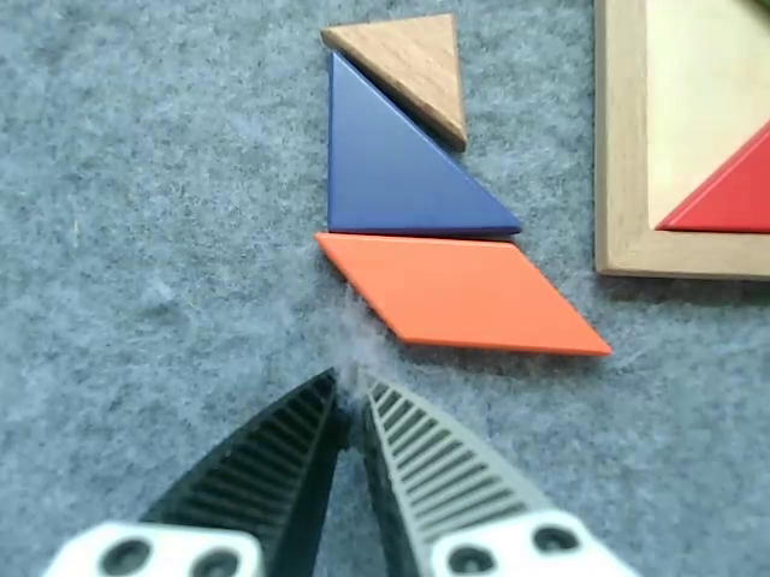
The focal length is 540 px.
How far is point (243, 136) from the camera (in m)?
0.14
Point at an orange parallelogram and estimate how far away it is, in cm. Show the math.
Location: (463, 295)
Edges: (459, 347), (467, 240)
Size in pixels = √((467 − 459)² + (347 − 240)²) = 107 px
Physical size ≈ 2.5 cm
Distance from the camera = focal length × physical size ÷ size in pixels = 540 × 2.5 ÷ 107 = 12.6 cm
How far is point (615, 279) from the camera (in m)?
0.13
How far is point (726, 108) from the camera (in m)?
0.13
